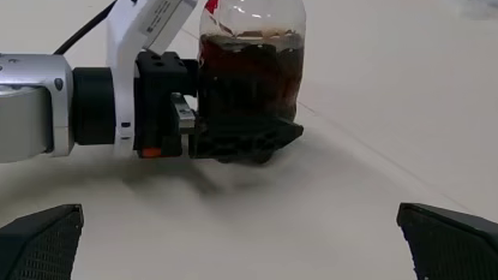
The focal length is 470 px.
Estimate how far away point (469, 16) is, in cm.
57.3
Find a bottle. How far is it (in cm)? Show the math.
Pixel: (253, 17)
Endpoints: (202, 16), (305, 20)
Apparent size = sqrt((305 - 202)^2 + (20 - 16)^2) = 103 px
Physical size ≈ 6.2 cm
Depth = focal length * physical size / apparent size = 470 * 6.2 / 103 = 28.3 cm
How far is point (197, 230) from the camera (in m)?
0.29
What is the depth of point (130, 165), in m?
0.34
